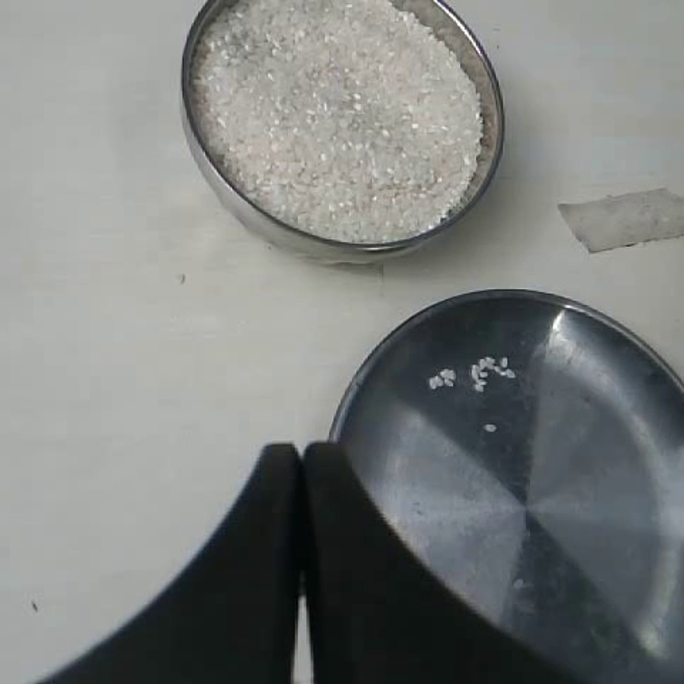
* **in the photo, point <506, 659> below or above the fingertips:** below
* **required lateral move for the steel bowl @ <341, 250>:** right
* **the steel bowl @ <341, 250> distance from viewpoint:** 11 inches
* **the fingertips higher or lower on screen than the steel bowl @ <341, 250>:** lower
